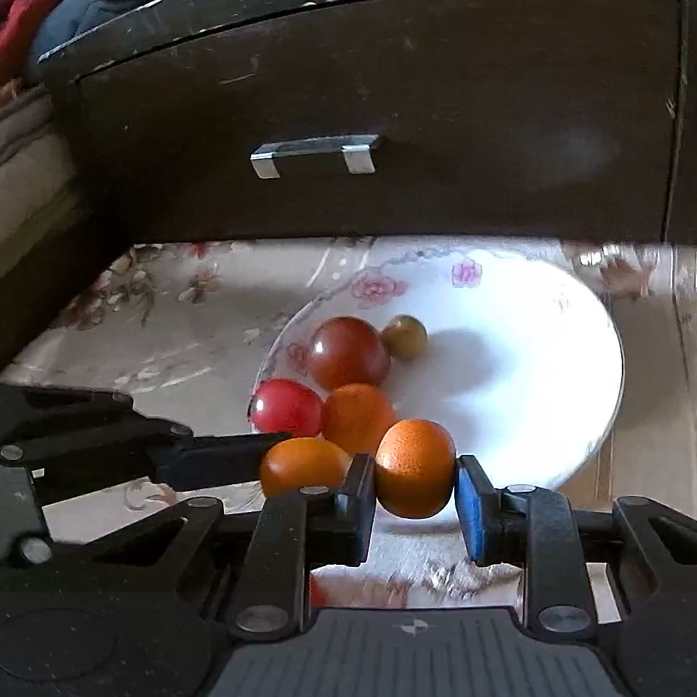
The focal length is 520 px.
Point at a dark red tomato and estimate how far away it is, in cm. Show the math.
Pixel: (346, 353)
Edges: (305, 361), (384, 345)
Size in pixels = √((384 - 305)² + (361 - 345)²) = 81 px
True size ≈ 4.2 cm
Distance from the camera = focal length · true size / size in pixels = 520 · 4.2 / 81 = 27.0 cm
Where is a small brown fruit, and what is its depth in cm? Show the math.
Pixel: (405, 337)
Edges: (393, 319), (417, 356)
Size in pixels = √((417 - 393)² + (356 - 319)²) = 44 px
True size ≈ 2.4 cm
Distance from the camera = focal length · true size / size in pixels = 520 · 2.4 / 44 = 28.4 cm
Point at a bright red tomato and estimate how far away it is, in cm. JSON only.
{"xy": [286, 406], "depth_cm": 22.1}
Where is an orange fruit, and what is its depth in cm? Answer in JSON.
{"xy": [356, 416], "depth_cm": 23.4}
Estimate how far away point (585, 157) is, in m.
0.28
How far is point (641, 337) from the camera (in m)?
0.28
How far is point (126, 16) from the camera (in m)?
0.28
